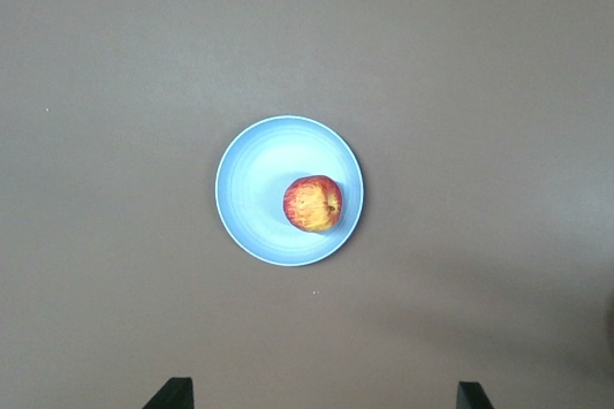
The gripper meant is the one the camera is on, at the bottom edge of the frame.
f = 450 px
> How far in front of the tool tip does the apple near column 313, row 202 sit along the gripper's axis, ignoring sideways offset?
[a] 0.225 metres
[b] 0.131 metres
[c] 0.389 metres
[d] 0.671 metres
c
